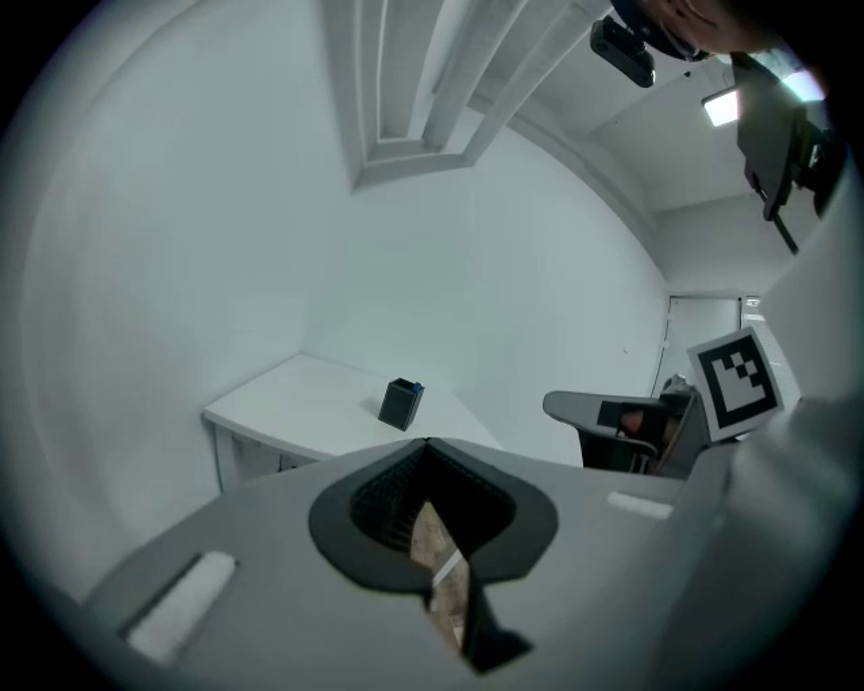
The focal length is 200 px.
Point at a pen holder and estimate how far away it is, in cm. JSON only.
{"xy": [402, 404], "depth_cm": 55.3}
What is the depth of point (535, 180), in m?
0.99
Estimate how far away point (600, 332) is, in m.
1.27
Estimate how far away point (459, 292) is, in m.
0.98
